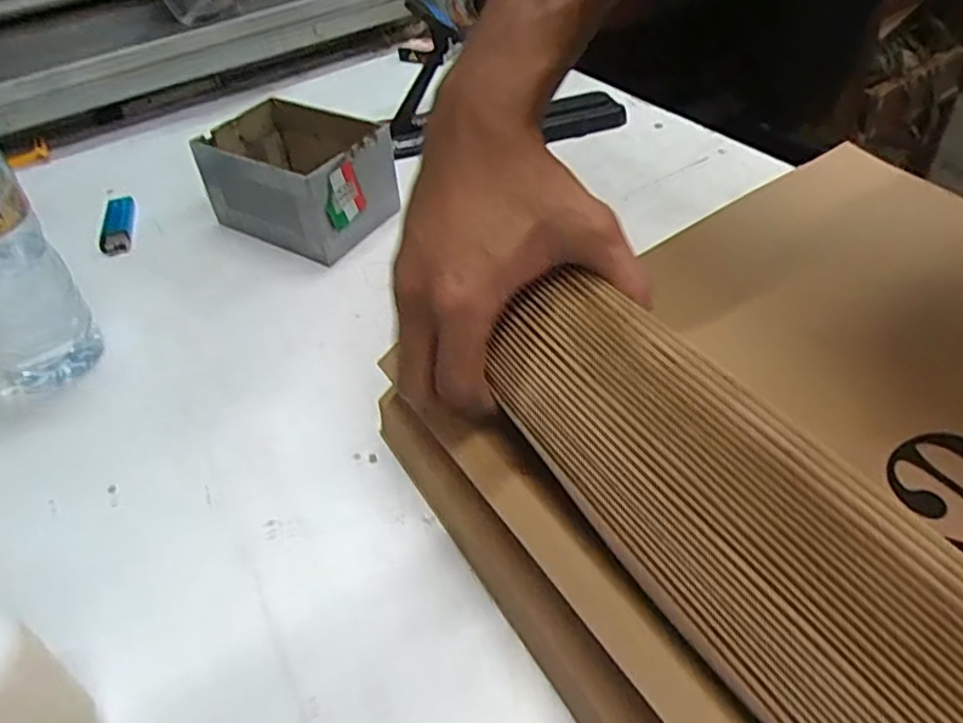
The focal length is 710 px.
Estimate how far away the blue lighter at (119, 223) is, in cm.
63.6
